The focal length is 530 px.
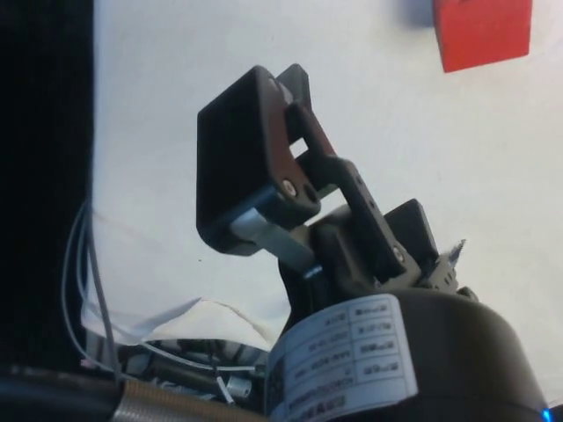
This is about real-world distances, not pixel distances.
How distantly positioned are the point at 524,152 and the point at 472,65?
0.523 ft

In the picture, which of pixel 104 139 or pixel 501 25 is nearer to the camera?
pixel 501 25

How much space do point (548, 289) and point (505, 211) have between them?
6.77 inches

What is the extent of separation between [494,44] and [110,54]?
261mm

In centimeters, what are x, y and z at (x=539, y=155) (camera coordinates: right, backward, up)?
(21.7, -45.8, 5.5)

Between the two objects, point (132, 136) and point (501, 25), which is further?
point (132, 136)

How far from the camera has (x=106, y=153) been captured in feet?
1.552

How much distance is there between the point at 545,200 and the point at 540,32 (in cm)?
19.0

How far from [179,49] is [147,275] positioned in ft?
1.063

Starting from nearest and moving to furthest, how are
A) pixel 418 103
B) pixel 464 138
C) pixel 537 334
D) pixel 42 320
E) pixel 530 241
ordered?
pixel 418 103 < pixel 464 138 < pixel 530 241 < pixel 537 334 < pixel 42 320

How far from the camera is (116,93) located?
0.419 metres

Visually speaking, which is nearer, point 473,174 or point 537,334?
point 473,174

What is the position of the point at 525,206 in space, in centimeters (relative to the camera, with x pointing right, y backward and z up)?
(23.0, -51.1, 1.4)

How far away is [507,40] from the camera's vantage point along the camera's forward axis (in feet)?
1.031

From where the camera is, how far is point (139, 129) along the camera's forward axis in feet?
1.473

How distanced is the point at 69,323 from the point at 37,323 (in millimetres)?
91

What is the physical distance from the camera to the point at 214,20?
0.366 meters

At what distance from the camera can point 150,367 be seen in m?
0.775

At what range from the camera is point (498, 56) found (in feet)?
1.059

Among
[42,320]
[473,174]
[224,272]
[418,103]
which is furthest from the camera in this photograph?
[42,320]

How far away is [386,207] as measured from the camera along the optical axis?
0.519 m

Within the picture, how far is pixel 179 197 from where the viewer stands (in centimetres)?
51.7

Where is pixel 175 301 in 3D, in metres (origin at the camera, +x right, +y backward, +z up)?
(-0.137, -0.681, -0.103)
